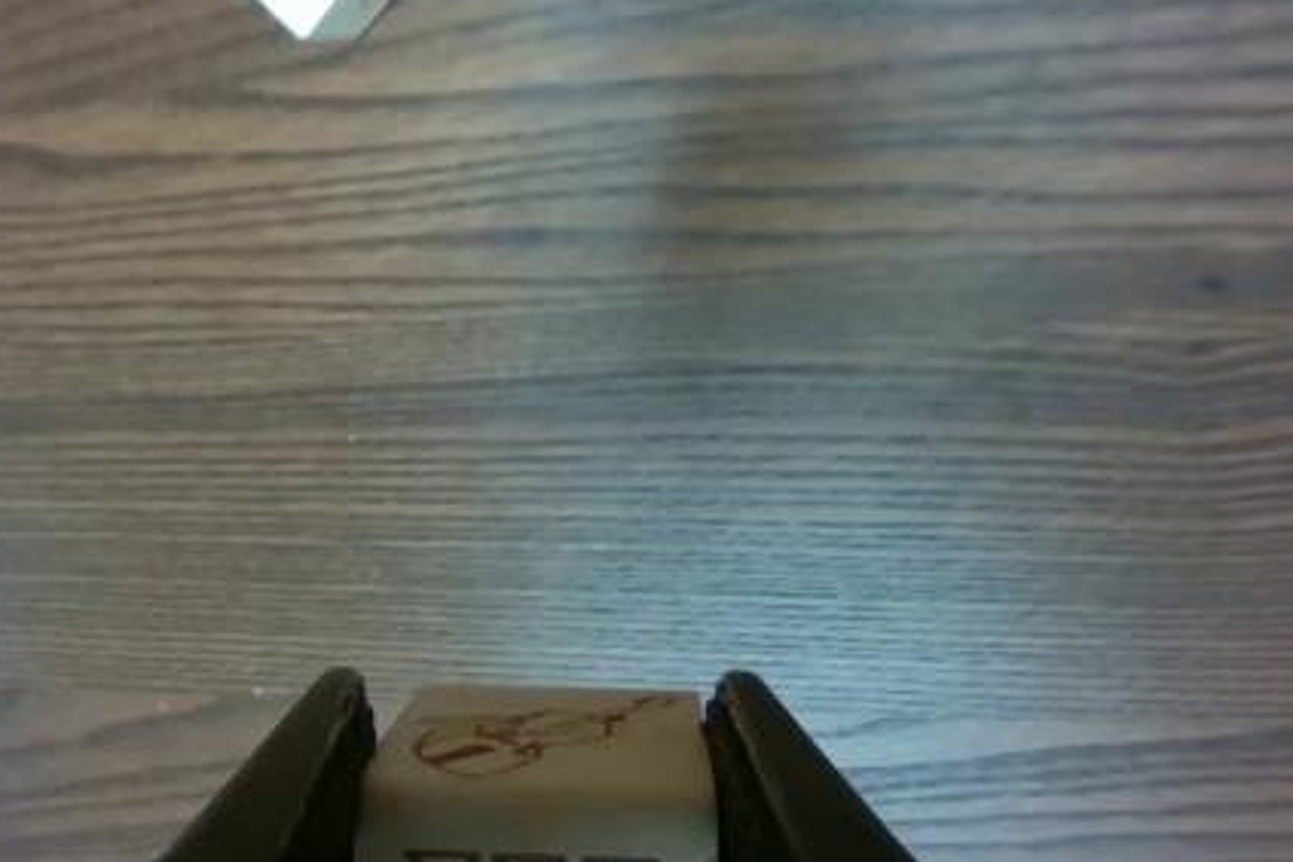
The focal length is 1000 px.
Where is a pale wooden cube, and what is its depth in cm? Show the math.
Position in the image: (533, 787)
Edge pixels: (362, 803), (713, 803)
Span in pixels = 713 - 362 = 351 px
True span ≈ 2.9 cm
Depth = focal length · true span / span in pixels = 1000 · 2.9 / 351 = 8.3 cm
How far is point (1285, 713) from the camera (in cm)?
21.4
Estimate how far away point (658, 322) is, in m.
0.22
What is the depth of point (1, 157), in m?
0.24
